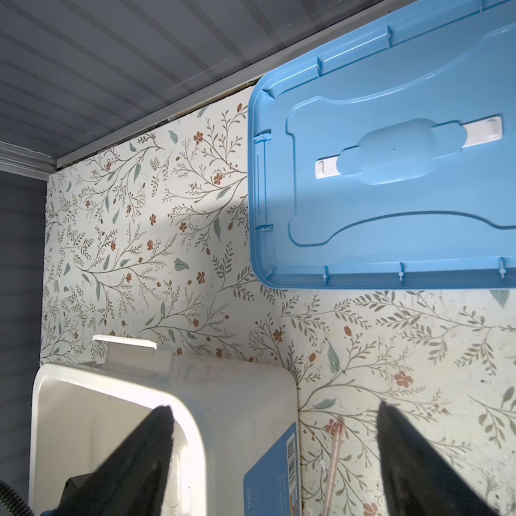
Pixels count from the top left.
[request] Camera's-eye view: which sideways move, right or left, would carry the gripper clear of the blue lid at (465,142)?
[reply] left
[request] Someone sees this photo directly on a screen. Which half, right or left, should they look at to find the blue lid?
[reply] right
